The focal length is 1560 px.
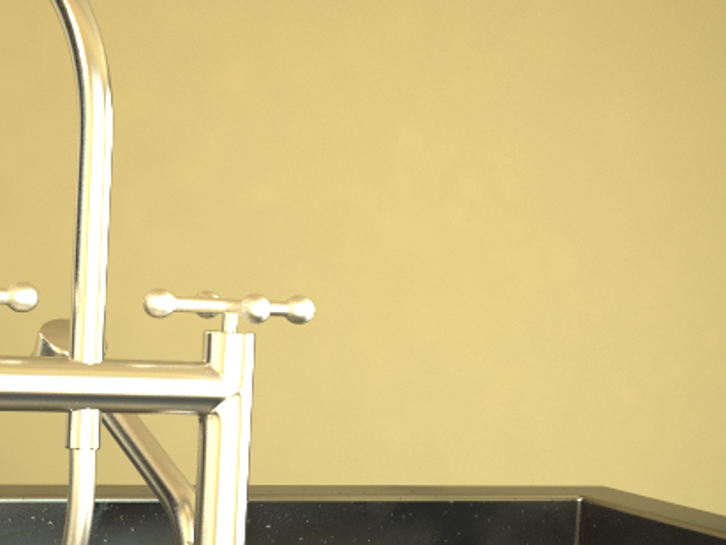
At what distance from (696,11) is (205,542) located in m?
4.40

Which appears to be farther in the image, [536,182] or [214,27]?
[536,182]

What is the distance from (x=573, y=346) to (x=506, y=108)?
755 mm

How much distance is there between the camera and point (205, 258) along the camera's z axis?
14.3 ft

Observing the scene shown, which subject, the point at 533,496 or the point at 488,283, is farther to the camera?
the point at 488,283

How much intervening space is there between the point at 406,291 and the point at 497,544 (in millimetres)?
2611

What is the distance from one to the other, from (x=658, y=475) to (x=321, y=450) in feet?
3.81

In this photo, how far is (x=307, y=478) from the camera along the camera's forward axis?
449cm

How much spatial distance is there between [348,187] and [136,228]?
642 millimetres

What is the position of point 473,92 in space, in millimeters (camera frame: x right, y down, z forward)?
(322, -526, 4694)

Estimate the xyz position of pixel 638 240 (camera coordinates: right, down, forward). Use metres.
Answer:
(0.85, -0.09, 4.94)

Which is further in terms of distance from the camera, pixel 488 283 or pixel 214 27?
pixel 488 283

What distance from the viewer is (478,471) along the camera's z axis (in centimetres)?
472

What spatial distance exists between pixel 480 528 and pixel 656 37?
322 centimetres

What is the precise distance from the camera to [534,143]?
478 cm

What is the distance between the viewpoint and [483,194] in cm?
471

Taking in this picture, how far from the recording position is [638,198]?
16.2 feet

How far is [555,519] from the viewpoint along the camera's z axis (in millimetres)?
2053

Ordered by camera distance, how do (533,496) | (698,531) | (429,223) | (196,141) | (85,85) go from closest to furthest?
(85,85)
(698,531)
(533,496)
(196,141)
(429,223)

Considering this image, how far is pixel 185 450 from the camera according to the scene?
4338 millimetres

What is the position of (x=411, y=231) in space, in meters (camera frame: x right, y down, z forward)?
(0.14, -0.12, 4.62)

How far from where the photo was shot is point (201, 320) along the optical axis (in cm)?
435

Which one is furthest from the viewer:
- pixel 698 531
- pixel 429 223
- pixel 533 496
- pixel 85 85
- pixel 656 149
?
pixel 656 149
